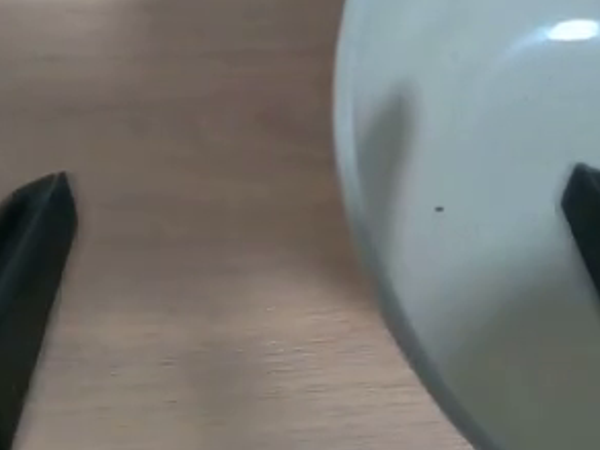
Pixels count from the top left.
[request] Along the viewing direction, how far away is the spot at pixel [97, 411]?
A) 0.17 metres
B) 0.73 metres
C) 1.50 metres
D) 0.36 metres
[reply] A
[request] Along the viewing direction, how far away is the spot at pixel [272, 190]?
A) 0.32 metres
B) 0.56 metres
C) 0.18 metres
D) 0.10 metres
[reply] C
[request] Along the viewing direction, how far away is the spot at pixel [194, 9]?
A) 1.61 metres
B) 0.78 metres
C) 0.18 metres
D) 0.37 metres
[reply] C
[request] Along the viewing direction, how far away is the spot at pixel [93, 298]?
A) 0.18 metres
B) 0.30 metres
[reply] A
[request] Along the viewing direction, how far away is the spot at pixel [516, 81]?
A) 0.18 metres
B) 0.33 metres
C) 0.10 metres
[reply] A
